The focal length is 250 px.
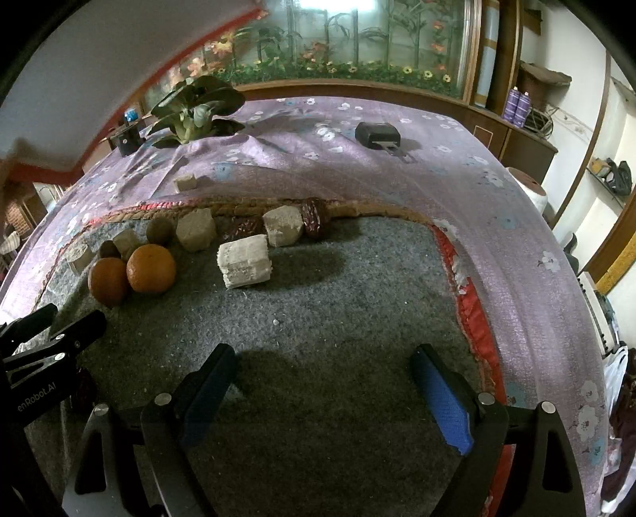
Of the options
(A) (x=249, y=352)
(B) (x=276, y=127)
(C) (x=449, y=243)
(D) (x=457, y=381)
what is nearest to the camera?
(D) (x=457, y=381)

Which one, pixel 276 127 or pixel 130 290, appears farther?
pixel 276 127

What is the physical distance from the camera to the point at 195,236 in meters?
0.142

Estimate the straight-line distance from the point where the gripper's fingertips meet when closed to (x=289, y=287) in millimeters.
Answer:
39

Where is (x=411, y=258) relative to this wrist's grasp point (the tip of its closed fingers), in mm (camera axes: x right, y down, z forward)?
(55, -51, 14)

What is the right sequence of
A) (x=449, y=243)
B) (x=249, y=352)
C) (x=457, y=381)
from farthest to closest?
(x=449, y=243), (x=249, y=352), (x=457, y=381)

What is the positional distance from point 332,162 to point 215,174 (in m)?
0.124

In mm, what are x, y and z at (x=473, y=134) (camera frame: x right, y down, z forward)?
(792, -768, 912)

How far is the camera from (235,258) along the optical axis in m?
0.119

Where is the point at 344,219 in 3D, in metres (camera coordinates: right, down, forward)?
(0.017, -0.043, 0.164)

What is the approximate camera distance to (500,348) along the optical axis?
4.34 inches

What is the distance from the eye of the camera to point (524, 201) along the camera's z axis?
0.202 metres

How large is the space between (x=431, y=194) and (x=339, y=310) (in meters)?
0.152

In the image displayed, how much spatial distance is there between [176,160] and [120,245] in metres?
0.196

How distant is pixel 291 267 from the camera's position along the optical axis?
14.4cm

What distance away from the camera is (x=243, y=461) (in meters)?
0.082

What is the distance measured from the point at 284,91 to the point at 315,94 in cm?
14.8

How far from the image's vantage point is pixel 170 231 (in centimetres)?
15.3

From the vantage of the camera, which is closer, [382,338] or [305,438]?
[305,438]

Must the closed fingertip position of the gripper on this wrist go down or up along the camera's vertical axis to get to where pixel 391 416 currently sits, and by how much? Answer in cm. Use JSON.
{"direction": "down", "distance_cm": 2.3}

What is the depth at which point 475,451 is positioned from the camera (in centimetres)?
4.5

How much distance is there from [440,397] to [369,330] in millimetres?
51

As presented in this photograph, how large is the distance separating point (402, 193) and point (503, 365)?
0.529 ft

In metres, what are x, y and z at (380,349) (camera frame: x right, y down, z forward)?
(0.029, 0.032, 0.114)

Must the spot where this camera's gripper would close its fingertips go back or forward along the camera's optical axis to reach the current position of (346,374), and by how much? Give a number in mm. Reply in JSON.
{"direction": "back", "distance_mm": 22}

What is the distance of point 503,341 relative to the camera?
0.112 metres

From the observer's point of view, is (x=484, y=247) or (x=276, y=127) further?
(x=276, y=127)
